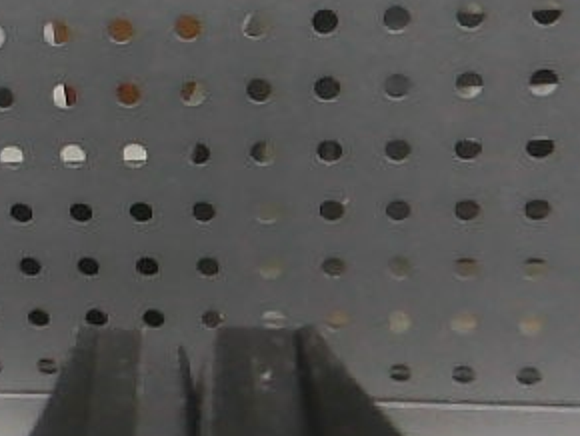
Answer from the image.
Input: distance from camera to pixel [489, 17] in inches?
Output: Around 8.3 inches.
Input: Depth estimate for pixel [111, 15], please. [inches]
Output: The camera is 8.4 inches from pixel [111, 15].
Input: distance from camera to pixel [343, 157] in inches?
Output: It's about 9.0 inches away.
